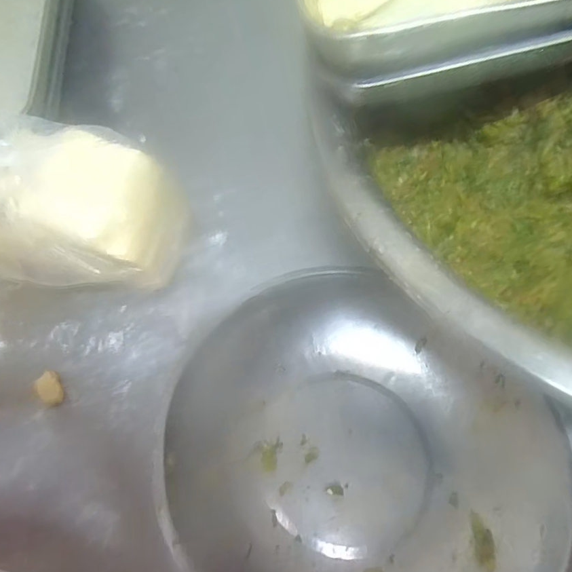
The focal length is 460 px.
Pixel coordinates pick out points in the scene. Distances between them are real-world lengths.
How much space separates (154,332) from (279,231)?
174 mm

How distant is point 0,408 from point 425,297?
1.532 feet

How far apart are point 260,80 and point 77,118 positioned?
0.804 ft

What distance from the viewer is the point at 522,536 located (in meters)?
0.27

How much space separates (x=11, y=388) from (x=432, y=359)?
0.44 metres

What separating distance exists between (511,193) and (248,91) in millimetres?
343

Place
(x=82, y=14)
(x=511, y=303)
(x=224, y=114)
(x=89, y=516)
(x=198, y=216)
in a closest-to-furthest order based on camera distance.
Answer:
(x=511, y=303) < (x=89, y=516) < (x=198, y=216) < (x=224, y=114) < (x=82, y=14)

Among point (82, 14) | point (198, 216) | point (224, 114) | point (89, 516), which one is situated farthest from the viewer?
point (82, 14)

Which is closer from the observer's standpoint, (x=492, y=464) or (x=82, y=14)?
(x=492, y=464)

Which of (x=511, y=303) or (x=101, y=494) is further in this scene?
(x=101, y=494)

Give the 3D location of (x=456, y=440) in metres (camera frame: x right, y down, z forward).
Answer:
(0.123, 0.112, 0.323)

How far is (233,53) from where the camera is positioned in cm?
61.9

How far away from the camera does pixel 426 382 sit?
1.134 feet

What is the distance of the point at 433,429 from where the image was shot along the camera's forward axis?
33.0 centimetres

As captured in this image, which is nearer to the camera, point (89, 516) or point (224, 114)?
point (89, 516)

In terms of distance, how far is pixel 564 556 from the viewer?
0.25m

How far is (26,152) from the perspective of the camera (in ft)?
1.38

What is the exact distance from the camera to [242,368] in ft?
1.05

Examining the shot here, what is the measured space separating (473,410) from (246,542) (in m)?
0.18

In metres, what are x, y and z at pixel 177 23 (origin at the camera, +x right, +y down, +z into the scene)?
(-0.152, -0.363, 0.665)

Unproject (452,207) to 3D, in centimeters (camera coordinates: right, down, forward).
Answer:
(15.2, -7.1, 43.0)

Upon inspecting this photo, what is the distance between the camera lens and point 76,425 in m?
0.46

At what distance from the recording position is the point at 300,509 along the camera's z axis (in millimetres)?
290
